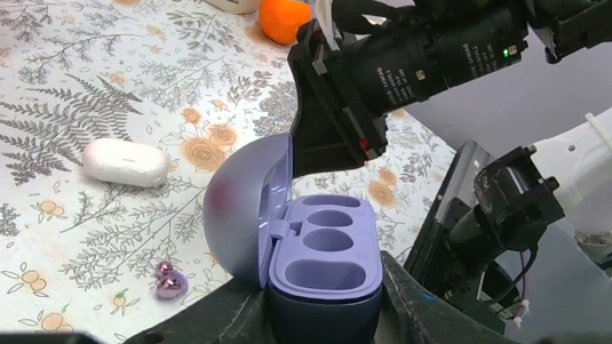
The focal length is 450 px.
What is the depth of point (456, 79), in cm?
29.8
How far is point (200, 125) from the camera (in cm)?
47.7
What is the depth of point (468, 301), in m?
0.51
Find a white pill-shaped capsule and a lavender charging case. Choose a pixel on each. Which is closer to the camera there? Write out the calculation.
White pill-shaped capsule: at (113, 160), depth ~ 36.4 cm
Lavender charging case: at (309, 248), depth ~ 11.6 cm
Comparison: 11.6 < 36.4
Closer: lavender charging case
